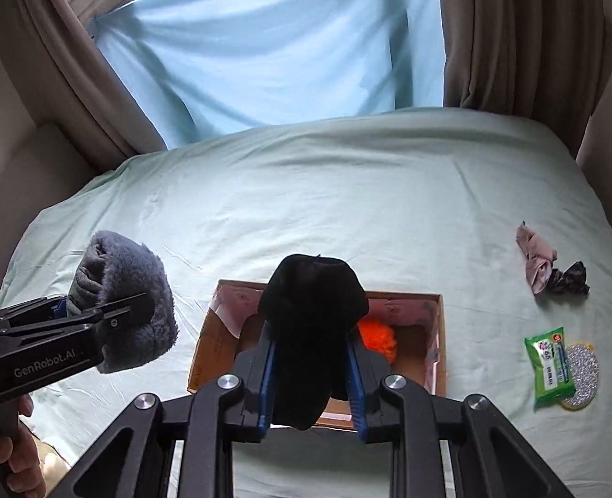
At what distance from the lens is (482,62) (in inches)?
18.70

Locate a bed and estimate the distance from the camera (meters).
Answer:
(354, 185), 0.560 meters

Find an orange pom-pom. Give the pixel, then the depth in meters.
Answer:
[379, 334], 0.323 meters

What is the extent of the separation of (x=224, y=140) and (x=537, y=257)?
847 millimetres

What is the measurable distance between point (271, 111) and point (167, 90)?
1.442 feet

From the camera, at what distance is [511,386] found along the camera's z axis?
27.3cm

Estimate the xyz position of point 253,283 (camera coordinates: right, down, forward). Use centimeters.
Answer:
(-7.0, 4.6, 36.6)

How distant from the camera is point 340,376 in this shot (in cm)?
10.0

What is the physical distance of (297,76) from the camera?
2.644ft

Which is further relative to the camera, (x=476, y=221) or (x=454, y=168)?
(x=454, y=168)

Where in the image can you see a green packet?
[550, 364]

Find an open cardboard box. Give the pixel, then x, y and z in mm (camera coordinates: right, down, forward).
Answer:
(439,348), at (145, 107, 264)

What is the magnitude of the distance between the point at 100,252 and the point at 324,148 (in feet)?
1.820

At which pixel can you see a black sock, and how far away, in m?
(313, 307), 0.094 m

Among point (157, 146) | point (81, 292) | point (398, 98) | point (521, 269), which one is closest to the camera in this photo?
point (81, 292)

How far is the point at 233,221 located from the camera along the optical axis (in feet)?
1.917

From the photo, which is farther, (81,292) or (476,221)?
(476,221)

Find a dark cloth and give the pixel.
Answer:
[572,277]

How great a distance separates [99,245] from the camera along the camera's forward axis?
0.551ft

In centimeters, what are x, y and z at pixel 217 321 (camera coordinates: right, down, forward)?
(-12.5, 10.2, 37.1)

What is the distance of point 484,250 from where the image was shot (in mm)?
404

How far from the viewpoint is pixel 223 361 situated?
37.9cm

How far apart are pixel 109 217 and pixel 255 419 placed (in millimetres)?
966
